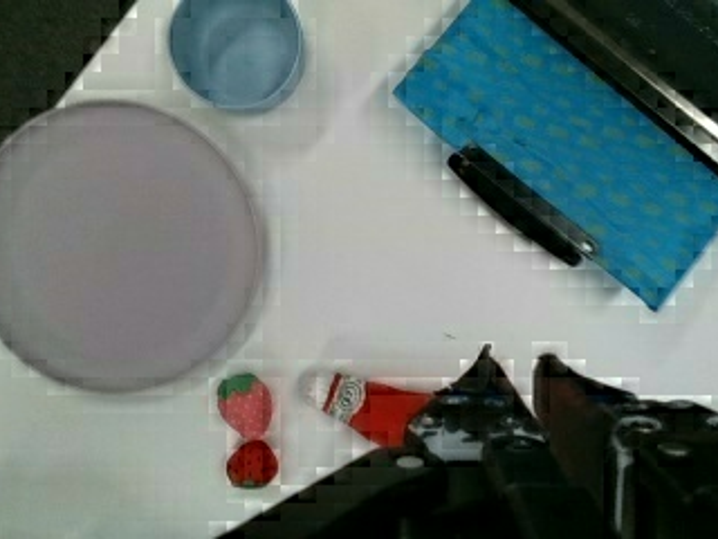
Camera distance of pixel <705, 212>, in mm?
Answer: 574
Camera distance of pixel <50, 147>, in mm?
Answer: 573
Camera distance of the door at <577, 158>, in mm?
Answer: 578
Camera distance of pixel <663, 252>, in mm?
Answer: 576
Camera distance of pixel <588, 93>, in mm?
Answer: 579
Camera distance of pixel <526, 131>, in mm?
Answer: 581
